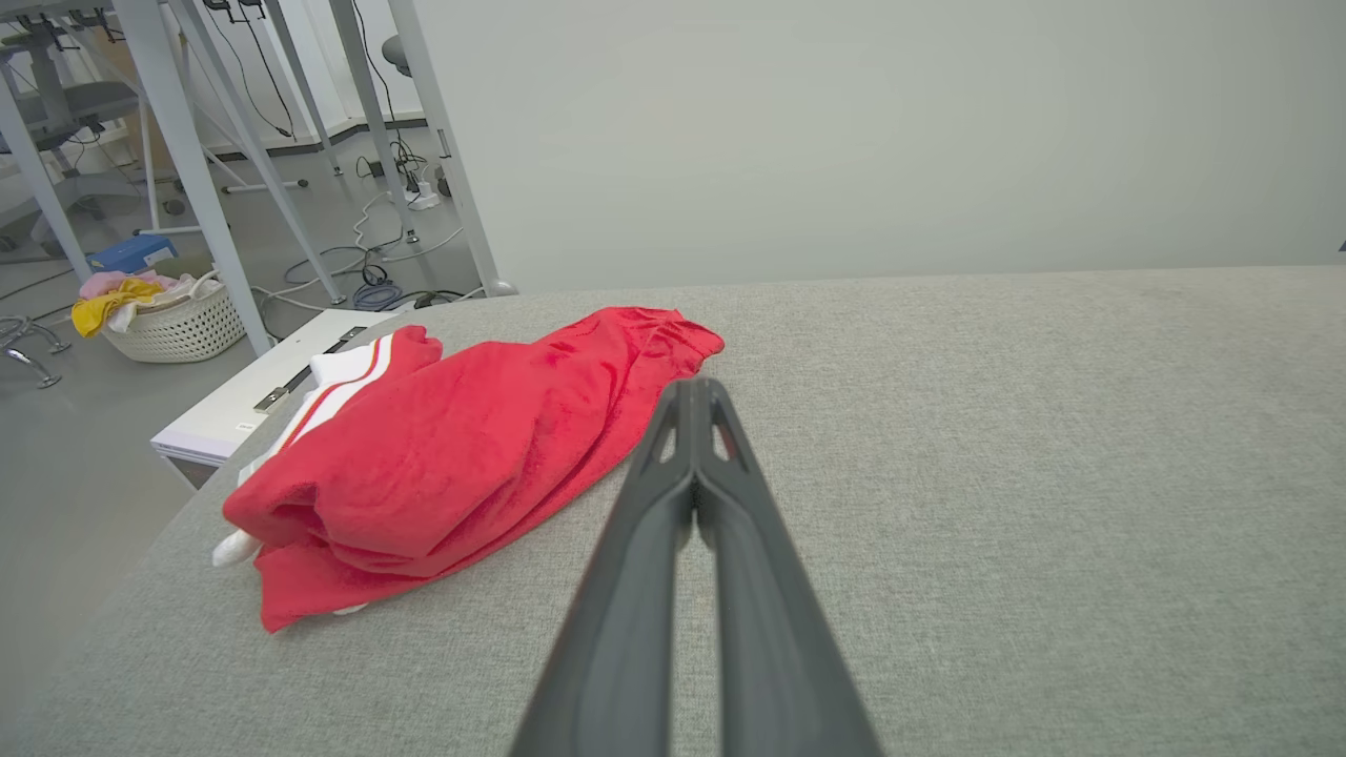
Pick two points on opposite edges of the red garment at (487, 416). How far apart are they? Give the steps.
Physical size ≈ 23.7 cm
Opposite edges: (264, 545), (669, 311)
Size in pixels = sqrt((669 - 264)^2 + (545 - 311)^2) = 468 px
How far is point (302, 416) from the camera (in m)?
0.243
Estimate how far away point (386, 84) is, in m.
2.390
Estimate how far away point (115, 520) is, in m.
0.785
